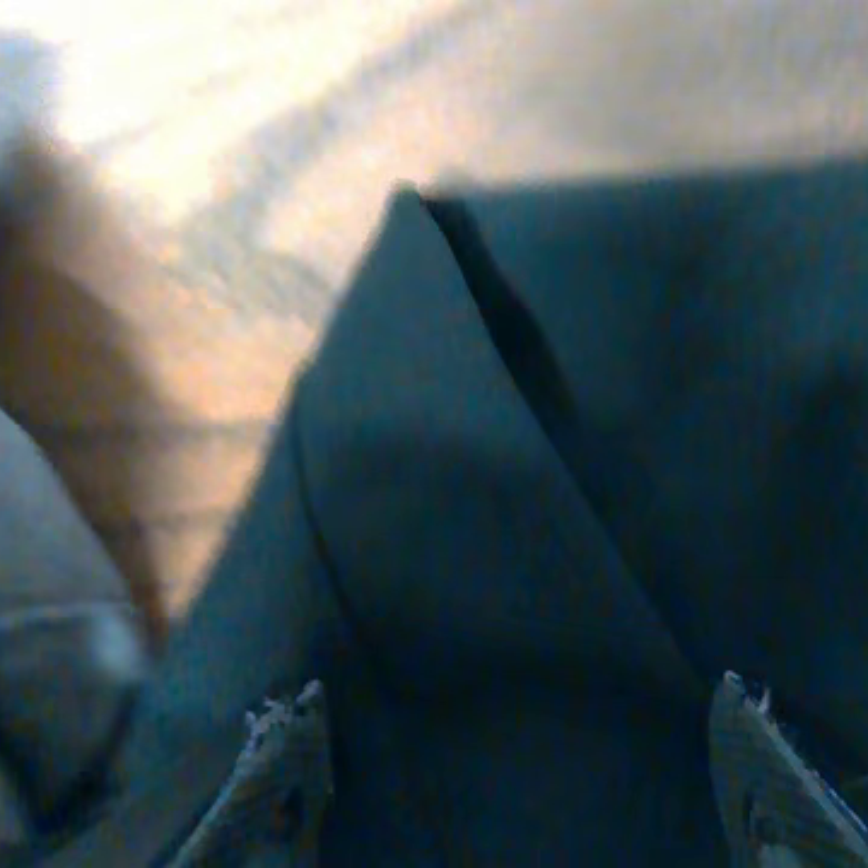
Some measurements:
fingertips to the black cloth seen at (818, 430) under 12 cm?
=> Yes
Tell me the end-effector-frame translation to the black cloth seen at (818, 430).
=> 4.2 cm to the right / 2.5 cm up / 2.8 cm forward
